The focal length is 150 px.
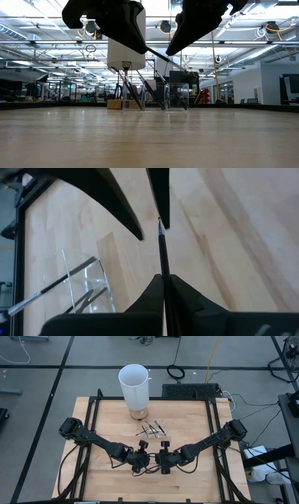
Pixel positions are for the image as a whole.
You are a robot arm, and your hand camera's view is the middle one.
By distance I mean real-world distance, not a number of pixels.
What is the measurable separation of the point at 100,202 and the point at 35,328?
1.422 feet

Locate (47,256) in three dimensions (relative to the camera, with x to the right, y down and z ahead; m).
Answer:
(-0.280, 0.008, 0.407)

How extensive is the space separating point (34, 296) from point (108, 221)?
0.182m

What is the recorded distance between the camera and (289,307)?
15.6cm

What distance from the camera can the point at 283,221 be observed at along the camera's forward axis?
172mm

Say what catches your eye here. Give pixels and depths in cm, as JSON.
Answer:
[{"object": "thin dark makeup stick", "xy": [162, 252], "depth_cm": 11.3}]

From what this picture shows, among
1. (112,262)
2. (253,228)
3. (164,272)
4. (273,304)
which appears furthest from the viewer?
(112,262)

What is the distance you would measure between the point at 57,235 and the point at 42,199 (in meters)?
0.181

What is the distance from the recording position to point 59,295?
0.350m

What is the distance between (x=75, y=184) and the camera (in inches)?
3.19

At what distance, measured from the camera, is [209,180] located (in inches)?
8.82

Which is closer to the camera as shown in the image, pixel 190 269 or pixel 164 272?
pixel 164 272

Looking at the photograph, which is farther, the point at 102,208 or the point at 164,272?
the point at 102,208

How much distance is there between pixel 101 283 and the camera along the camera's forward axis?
11.16 inches

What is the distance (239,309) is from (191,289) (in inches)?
5.41

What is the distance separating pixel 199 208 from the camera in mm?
223

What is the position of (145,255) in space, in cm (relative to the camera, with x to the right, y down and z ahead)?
(-0.8, 0.2, 25.5)

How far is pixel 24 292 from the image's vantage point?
1.409 feet
